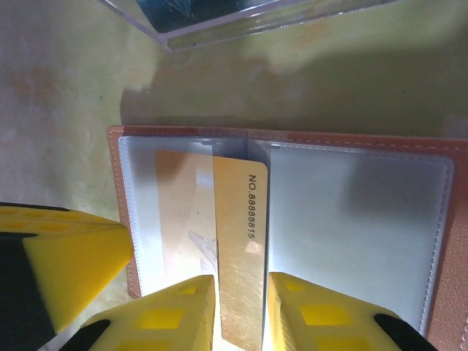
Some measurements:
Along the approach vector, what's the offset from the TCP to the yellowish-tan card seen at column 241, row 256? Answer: ~0.019 meters
